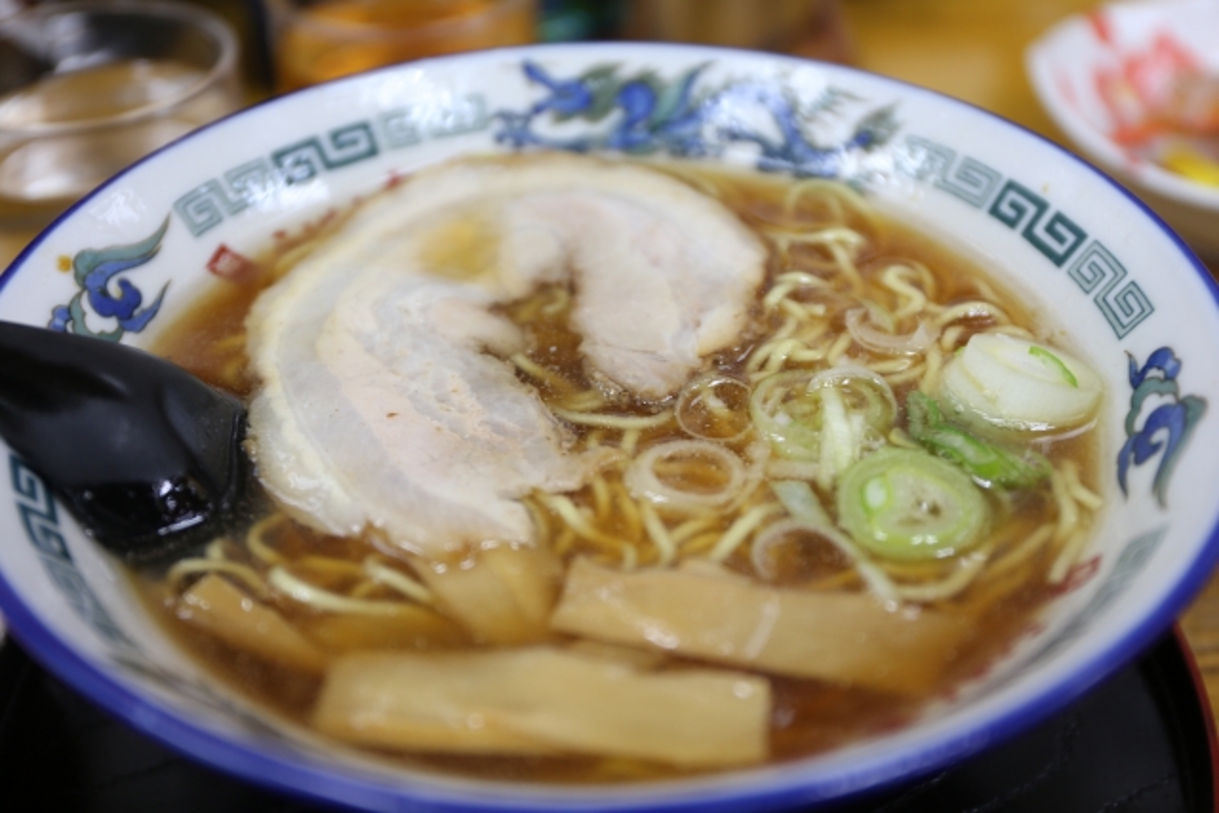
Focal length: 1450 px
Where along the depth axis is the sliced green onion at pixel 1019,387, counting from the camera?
22.5 centimeters
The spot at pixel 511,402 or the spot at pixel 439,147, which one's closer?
The spot at pixel 511,402
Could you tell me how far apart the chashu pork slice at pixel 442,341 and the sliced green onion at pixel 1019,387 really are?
9.4 centimeters
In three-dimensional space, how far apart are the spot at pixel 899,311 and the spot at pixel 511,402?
7.2 centimeters
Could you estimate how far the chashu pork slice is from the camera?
24.2 centimeters
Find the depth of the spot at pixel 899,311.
25.3 centimeters
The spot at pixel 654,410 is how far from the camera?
23.3 centimeters
